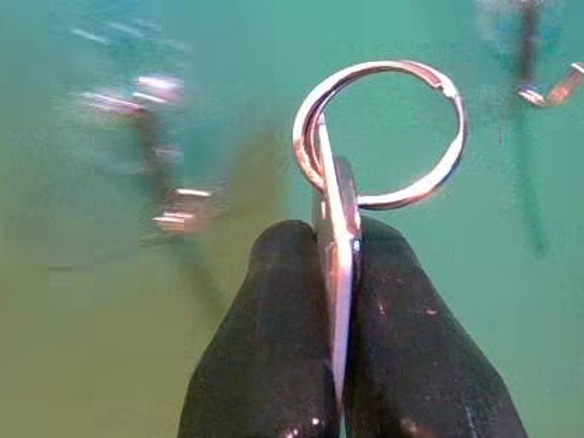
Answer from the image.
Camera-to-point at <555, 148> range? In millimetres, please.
158 mm
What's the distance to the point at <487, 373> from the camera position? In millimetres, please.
67 mm
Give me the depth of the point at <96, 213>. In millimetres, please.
107 mm
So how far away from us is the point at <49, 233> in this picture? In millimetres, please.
105 mm
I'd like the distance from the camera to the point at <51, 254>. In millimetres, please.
107 mm
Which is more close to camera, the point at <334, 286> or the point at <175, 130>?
the point at <334, 286>
